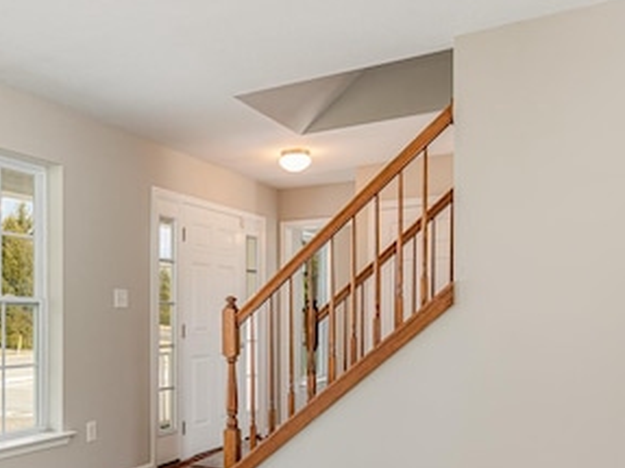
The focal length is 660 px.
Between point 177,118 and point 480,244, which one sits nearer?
point 480,244

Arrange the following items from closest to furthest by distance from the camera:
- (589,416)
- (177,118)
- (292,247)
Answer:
1. (589,416)
2. (177,118)
3. (292,247)

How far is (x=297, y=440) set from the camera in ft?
10.9

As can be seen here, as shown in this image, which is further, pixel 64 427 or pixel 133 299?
pixel 133 299

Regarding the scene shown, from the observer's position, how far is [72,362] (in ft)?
12.3

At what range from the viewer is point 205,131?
449 cm

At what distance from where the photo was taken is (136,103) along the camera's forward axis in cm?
388

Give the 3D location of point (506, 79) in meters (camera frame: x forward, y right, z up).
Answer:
(3.12, 0.80, 0.64)

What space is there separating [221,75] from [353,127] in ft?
4.08

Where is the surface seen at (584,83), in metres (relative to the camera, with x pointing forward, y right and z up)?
(2.98, 1.06, 0.58)

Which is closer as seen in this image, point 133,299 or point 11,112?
point 11,112

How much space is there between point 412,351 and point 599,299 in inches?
30.7

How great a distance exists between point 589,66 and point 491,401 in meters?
1.43

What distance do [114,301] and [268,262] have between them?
220 cm

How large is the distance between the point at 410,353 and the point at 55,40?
2175mm

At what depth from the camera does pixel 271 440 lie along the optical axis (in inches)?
132

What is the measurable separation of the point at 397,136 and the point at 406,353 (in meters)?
2.02

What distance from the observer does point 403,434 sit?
3093 mm

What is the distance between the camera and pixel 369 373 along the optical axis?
3182 millimetres

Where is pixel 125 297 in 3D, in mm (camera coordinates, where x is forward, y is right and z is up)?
(4271, -1268, -424)

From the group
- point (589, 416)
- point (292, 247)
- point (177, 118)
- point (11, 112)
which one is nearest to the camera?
point (589, 416)

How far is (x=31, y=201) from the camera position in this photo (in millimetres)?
3733

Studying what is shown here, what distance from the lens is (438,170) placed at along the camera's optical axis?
561 centimetres
